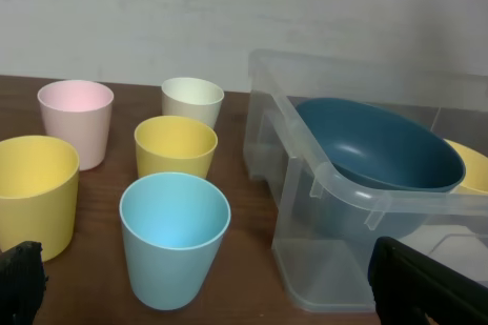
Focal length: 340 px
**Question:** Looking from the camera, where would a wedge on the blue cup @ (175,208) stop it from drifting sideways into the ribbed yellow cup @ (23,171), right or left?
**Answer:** Left.

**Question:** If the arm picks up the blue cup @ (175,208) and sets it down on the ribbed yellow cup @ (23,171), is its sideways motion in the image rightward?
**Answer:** No.

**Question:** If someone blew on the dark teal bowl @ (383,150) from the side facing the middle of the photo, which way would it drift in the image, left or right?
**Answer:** Right.

